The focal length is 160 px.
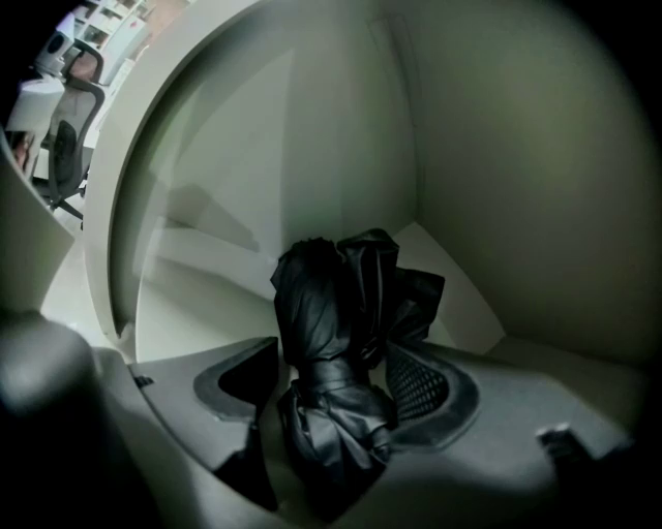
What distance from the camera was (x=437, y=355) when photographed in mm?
53

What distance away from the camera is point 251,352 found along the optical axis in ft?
0.207

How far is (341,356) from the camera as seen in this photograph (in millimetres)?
73

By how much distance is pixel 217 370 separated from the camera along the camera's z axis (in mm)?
45

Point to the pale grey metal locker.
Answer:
(495,165)

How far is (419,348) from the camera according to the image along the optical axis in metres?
0.062

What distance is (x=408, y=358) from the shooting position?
6.2cm

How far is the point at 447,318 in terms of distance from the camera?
238 millimetres

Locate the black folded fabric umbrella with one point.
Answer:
[333, 300]
